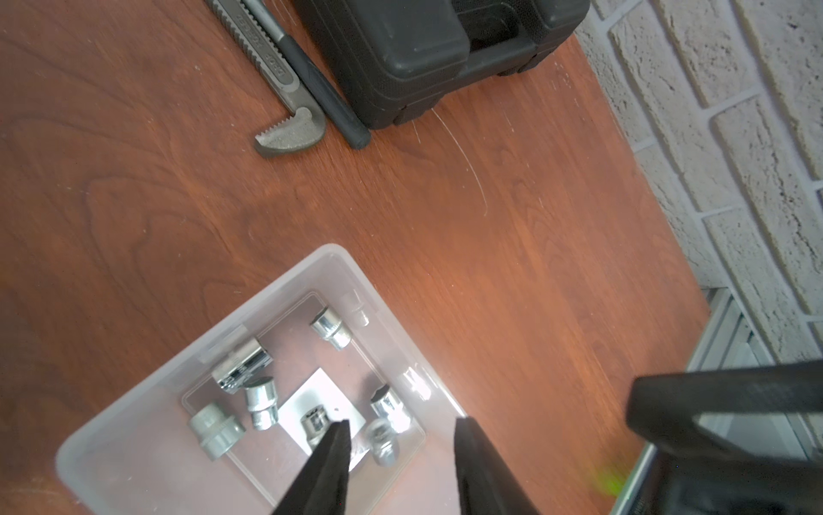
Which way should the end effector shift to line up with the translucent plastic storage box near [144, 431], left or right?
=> Left
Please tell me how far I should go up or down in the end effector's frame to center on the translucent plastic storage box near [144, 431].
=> Down by 4.9 cm
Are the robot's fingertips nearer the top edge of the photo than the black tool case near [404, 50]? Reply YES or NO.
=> NO
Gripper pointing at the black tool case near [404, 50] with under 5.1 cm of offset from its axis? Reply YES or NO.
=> NO
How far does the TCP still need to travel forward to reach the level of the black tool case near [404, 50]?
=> 14.0 cm
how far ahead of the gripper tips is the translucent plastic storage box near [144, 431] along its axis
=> 3.2 cm
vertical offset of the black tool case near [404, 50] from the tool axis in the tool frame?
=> Up by 11.6 cm
